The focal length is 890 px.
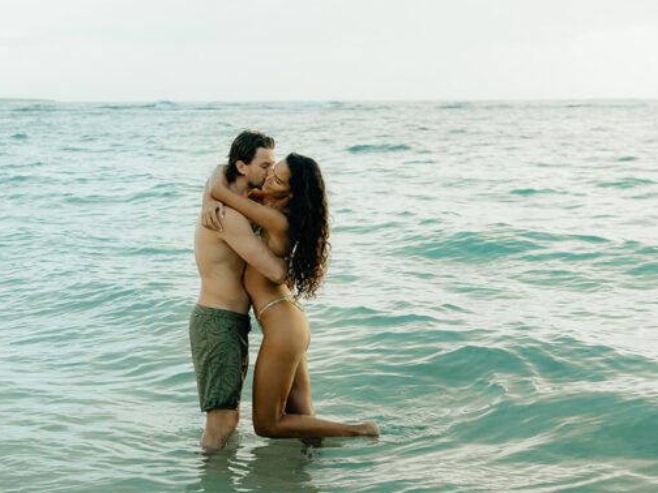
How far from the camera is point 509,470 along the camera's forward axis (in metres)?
5.86

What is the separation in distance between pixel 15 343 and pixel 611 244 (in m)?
8.67

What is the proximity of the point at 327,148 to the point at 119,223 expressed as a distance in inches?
922

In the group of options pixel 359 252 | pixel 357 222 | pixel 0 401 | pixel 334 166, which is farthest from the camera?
pixel 334 166

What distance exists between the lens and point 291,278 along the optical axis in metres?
5.88

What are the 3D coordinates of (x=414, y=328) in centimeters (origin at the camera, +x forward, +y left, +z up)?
(912, -85, -81)

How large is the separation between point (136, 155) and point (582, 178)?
1831 centimetres

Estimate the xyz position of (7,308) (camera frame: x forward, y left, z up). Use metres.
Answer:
(10.17, 3.76, -0.73)

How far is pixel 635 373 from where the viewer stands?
749 centimetres

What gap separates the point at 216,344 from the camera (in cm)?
588

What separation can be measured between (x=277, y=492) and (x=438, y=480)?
3.34ft

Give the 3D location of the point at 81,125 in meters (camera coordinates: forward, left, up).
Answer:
(66.46, 19.06, 9.27)

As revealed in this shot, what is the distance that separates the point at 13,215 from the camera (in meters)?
17.7

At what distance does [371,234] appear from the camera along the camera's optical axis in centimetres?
1520

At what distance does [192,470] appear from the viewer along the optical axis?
570 cm

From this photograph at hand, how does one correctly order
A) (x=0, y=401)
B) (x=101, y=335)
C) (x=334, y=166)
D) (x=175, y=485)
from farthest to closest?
(x=334, y=166) → (x=101, y=335) → (x=0, y=401) → (x=175, y=485)

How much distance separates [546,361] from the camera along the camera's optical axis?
7892mm

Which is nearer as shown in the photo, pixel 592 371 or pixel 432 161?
pixel 592 371

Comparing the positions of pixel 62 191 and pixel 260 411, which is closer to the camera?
pixel 260 411

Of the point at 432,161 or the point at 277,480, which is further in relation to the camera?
the point at 432,161

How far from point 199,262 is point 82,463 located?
1499mm

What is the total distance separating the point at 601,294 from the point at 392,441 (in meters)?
4.97

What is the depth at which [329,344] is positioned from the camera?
8.79 meters
